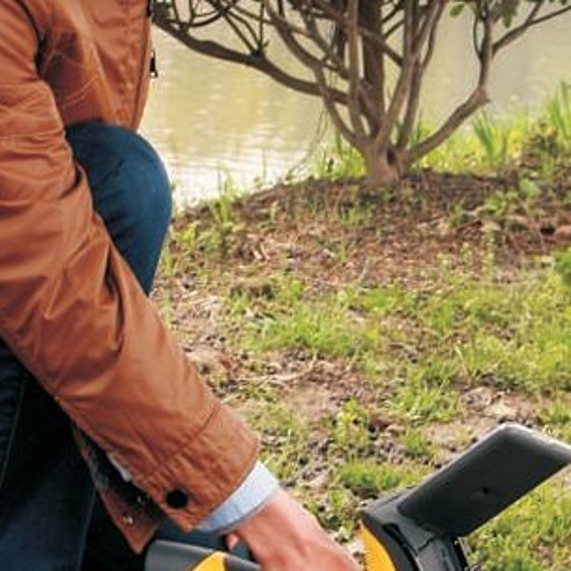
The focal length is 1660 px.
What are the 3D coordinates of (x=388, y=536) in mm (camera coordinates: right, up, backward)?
(120, -295, -2003)

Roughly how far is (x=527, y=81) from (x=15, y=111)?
360 inches

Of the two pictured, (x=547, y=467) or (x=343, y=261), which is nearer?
(x=547, y=467)

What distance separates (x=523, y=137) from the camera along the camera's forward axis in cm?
568

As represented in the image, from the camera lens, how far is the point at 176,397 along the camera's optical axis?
6.17 ft

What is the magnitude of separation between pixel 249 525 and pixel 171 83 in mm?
7608

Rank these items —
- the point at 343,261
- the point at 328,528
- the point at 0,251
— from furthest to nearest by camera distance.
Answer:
1. the point at 343,261
2. the point at 328,528
3. the point at 0,251

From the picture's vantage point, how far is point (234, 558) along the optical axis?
7.03 ft

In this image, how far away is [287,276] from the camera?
4.20m

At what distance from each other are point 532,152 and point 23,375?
3615 millimetres

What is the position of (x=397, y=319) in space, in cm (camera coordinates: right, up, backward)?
(26, -8, -391)

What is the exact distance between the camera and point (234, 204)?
4961 mm

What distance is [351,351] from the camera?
3.68 metres

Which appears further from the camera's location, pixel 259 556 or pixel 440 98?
pixel 440 98

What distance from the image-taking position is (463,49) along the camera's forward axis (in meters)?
12.6

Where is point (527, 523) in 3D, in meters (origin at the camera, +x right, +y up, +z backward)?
(0.40, -0.39, -2.82)

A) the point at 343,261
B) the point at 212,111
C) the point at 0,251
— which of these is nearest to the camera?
the point at 0,251

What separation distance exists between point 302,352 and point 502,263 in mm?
891

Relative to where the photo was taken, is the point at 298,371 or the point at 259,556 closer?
the point at 259,556

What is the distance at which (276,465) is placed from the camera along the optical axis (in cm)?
307

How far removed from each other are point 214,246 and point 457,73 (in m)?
6.52

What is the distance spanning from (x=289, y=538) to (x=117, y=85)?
0.63 m

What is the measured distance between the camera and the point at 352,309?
13.0 ft
